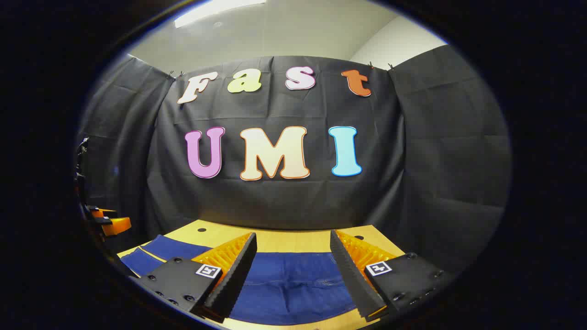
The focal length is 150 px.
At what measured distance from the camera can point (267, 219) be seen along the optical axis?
66.0cm

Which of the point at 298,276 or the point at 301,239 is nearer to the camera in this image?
the point at 298,276

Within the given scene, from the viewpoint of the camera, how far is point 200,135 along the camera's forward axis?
2.134 ft

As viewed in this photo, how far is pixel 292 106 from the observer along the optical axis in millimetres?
705

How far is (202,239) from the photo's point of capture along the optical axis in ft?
1.668

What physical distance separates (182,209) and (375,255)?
925 millimetres

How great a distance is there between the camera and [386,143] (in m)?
0.693

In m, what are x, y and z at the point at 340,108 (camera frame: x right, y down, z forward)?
(0.254, -0.378, 0.727)

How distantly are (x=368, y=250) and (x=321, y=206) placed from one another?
1.940 feet

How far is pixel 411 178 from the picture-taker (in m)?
0.634

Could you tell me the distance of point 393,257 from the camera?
0.070 metres

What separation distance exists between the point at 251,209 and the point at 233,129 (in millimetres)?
452

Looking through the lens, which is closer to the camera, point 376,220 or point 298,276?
point 298,276

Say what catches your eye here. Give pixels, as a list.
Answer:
- jeans [294, 286]
- legs [156, 251]

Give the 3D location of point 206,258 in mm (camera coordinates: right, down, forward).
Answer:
(-69, 79, 77)

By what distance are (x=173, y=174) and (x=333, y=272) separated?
92.6 cm

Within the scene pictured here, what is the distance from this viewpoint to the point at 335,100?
2.392ft
